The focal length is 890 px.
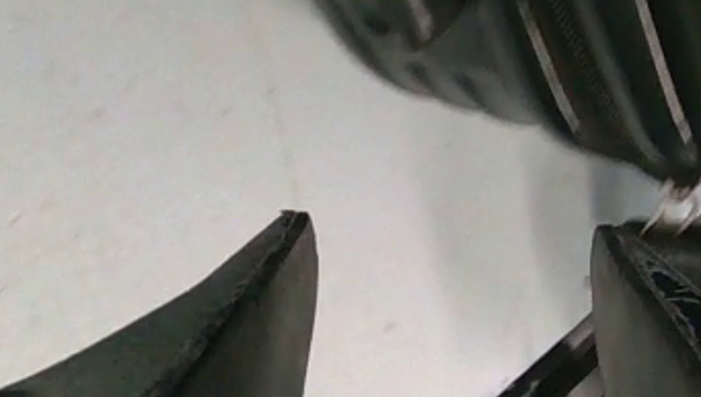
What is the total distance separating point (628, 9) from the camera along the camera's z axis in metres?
0.17

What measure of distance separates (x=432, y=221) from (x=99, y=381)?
0.877 ft

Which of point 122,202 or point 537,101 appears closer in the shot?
point 537,101

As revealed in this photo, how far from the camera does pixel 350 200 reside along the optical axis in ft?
1.04

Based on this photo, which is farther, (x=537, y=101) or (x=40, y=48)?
(x=40, y=48)

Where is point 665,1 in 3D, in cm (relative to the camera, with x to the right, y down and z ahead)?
(6.4, -4.0, 16.9)

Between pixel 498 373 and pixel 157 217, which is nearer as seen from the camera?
pixel 157 217

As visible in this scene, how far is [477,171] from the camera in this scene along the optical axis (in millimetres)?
357

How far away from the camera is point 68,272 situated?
0.26m

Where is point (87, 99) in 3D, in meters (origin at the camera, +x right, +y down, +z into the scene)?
(-0.070, -0.027, 0.246)

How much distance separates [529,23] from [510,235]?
0.20m

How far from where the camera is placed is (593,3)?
0.17 meters

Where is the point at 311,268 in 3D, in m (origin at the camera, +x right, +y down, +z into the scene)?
(-0.006, 0.011, 0.146)

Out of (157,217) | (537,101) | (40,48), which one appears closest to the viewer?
(537,101)

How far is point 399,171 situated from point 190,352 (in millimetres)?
241

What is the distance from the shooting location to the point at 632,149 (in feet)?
0.65

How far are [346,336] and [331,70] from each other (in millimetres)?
100

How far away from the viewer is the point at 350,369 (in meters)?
0.34

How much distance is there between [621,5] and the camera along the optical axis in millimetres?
171

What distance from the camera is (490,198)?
0.37 m

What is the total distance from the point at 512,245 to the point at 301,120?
13.6 centimetres

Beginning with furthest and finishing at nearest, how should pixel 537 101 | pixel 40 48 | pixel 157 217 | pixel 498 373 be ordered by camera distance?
pixel 498 373 > pixel 157 217 > pixel 40 48 > pixel 537 101

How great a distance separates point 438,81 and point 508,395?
21.8 centimetres
